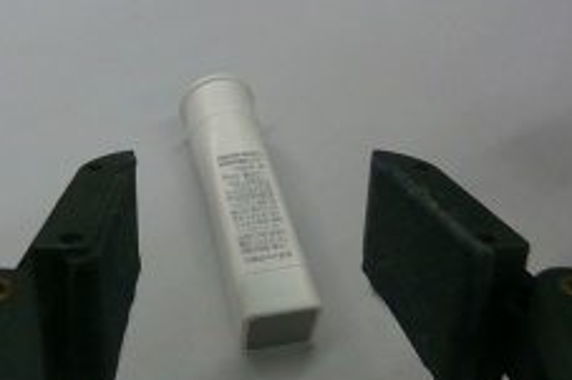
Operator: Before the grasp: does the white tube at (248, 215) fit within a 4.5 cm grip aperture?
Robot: Yes
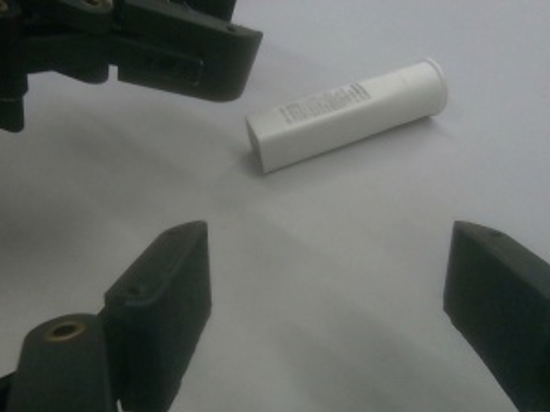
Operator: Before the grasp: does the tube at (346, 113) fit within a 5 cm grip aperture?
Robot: Yes
